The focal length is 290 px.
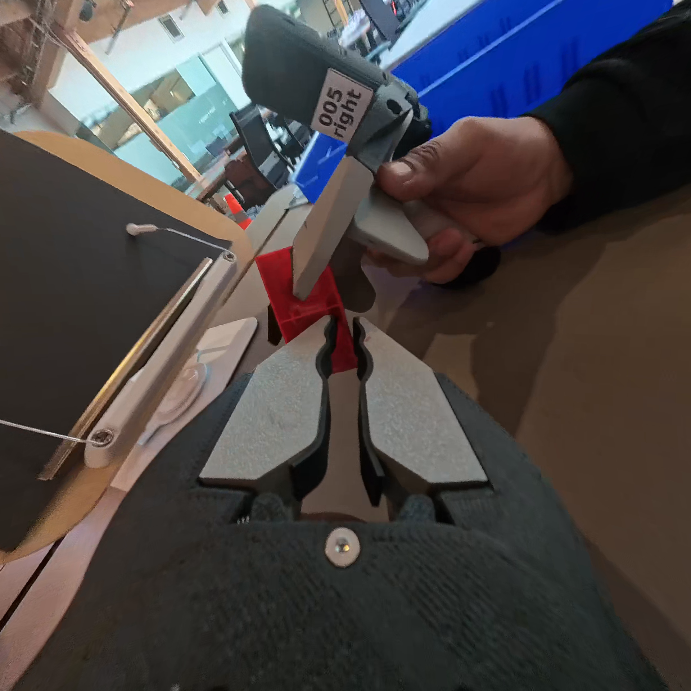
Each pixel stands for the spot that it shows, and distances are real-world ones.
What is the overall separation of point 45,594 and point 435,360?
42.3 centimetres

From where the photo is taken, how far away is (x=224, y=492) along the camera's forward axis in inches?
2.46

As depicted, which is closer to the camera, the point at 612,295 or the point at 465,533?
the point at 465,533

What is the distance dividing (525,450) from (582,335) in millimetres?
73

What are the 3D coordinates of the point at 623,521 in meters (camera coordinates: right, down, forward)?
(0.106, 0.067, 0.111)

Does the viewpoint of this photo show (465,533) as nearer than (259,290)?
Yes

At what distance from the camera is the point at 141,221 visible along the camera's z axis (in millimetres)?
290

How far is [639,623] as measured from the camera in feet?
0.313

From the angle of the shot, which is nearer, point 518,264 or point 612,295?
point 612,295

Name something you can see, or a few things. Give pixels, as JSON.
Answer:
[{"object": "red block", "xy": [299, 299]}]

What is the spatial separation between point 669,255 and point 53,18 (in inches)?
274.77

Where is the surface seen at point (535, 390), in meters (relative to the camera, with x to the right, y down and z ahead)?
(0.101, 0.024, 0.154)

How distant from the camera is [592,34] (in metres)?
0.198

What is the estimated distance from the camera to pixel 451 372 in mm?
187

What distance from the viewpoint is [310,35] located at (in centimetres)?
16.5

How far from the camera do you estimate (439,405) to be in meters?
0.083

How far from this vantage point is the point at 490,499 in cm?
6.1

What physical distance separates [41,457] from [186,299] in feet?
0.490
